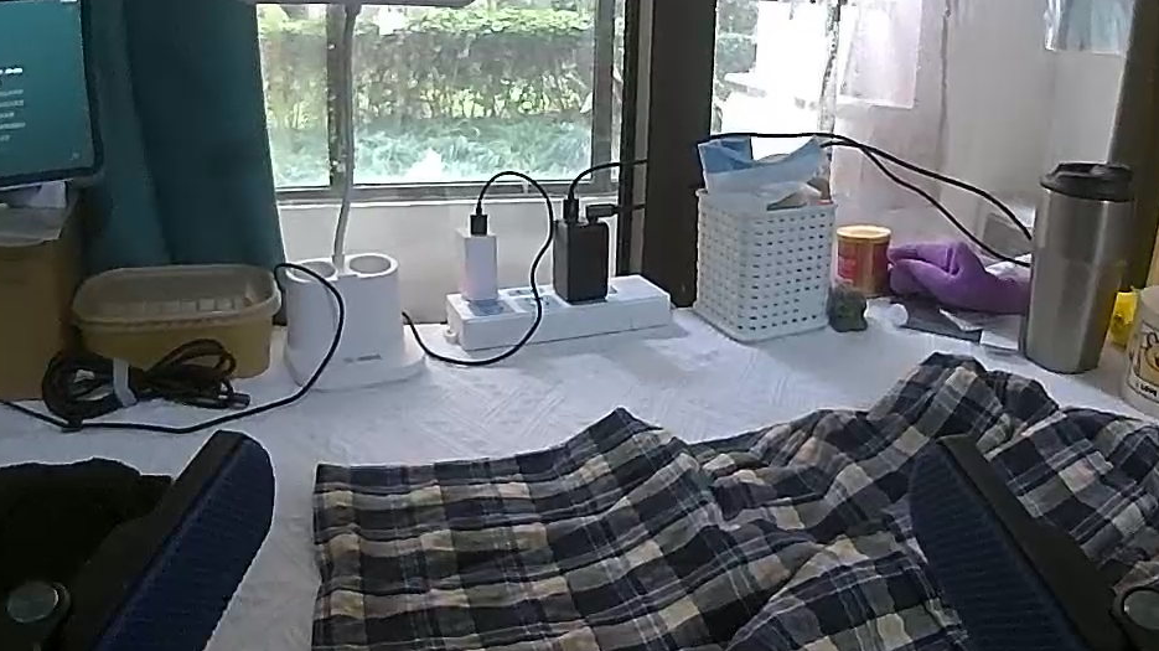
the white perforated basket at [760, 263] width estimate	12.0 cm.
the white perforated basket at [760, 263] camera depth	62.2 cm.
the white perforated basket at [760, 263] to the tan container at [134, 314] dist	49.4 cm.
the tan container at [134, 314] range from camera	48.1 cm.
